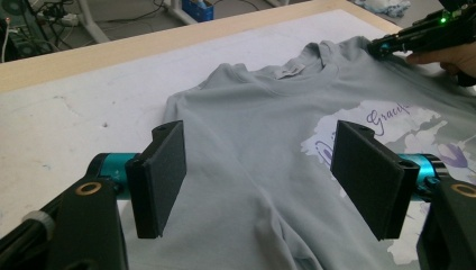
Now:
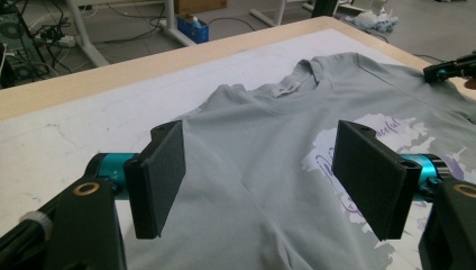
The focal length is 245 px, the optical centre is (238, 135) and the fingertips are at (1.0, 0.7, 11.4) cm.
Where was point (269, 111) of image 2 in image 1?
[270, 92]
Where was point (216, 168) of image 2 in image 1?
[213, 144]
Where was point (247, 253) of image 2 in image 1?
[242, 226]
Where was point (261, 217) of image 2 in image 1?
[256, 192]
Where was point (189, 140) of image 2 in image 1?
[186, 116]
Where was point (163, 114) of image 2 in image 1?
[168, 90]
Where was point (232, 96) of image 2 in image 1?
[233, 75]
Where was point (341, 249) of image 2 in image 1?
[331, 229]
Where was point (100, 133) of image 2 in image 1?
[106, 106]
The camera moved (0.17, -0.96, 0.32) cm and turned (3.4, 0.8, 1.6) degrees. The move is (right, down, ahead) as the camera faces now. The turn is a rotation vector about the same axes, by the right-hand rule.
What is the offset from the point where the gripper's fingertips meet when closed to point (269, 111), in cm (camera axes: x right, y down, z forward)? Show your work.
Same point in image 1: (270, 92)
Lens distortion: small
With the camera's turn undone = (270, 92) rotated by (-3.4, -0.8, -1.6) degrees = (265, 106)
Shift in y = 106 − 111 = -5 px, too small to triangulate
Depth ≈ 31.0 cm
Right of the camera ≈ 4.0 cm
Down from the camera ≈ -2.9 cm
From the fingertips = (right, down, depth) − fingertips = (4.0, -2.9, 31.0) − (1.0, 0.7, 11.4) = (3.0, -3.6, 19.6) cm
Between the fingers? no
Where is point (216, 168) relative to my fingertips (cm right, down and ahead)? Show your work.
Same point in image 1: (213, 144)
Lens distortion: small
With the camera's turn undone = (213, 144) rotated by (-3.4, -0.8, -1.6) degrees = (210, 159)
Shift in y = 159 − 168 = -9 px, too small to triangulate
Depth ≈ 24.2 cm
Right of the camera = (x − centre x) × depth / focal length = (216 − 238) × 24.2 / 245 = -2.2 cm
Down from the camera = (y − centre y) × depth / focal length = (168 − 135) × 24.2 / 245 = 3.3 cm
From the fingertips = (right, down, depth) − fingertips = (-2.2, 3.3, 24.2) − (1.0, 0.7, 11.4) = (-3.2, 2.6, 12.8) cm
Between the fingers? no
